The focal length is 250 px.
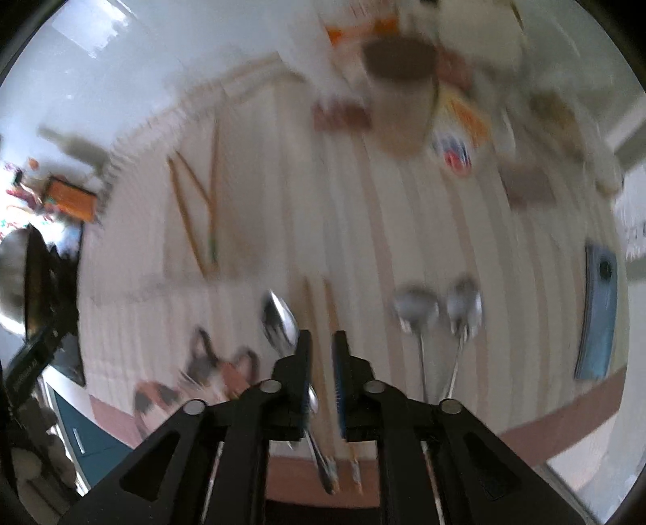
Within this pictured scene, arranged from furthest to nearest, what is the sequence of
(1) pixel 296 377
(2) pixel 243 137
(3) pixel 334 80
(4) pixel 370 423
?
(2) pixel 243 137, (3) pixel 334 80, (1) pixel 296 377, (4) pixel 370 423

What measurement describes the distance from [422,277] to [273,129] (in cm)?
24.3

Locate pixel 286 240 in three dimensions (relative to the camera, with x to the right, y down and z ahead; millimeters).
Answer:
(-34, -34, 243)

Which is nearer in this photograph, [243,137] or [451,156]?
[451,156]

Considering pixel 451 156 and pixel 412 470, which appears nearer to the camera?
pixel 412 470

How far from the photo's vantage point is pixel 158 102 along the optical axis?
0.26m

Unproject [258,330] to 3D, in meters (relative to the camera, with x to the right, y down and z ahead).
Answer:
(-0.063, 0.055, 0.239)

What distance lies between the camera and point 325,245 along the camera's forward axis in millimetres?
233

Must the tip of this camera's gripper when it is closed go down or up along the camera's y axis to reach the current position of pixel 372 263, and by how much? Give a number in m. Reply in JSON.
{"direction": "up", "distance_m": 0.047}

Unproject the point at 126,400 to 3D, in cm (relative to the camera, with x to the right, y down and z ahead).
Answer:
(-32.7, 21.1, 28.2)

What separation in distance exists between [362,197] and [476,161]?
0.383ft

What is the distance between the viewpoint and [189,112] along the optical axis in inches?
11.58

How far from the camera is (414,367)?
0.20 m

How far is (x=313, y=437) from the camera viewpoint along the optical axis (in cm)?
21.0

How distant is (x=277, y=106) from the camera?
270mm

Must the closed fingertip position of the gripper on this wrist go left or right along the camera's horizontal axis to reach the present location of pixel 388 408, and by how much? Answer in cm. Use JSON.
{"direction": "right", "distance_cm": 1.9}

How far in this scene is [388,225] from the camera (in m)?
0.22

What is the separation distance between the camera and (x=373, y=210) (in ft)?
0.74

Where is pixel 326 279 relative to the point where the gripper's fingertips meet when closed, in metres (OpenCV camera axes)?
(0.004, -0.032, 0.099)

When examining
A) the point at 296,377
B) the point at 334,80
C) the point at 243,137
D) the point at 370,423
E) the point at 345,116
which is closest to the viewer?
the point at 370,423

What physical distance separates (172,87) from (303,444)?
19.59 inches

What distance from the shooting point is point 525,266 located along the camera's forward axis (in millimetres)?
182

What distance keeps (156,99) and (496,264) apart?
50.0cm

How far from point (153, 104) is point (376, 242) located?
40.1cm

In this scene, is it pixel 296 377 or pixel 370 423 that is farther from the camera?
pixel 296 377

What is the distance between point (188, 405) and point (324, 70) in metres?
0.26

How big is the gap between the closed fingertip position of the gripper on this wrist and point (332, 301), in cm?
9.6
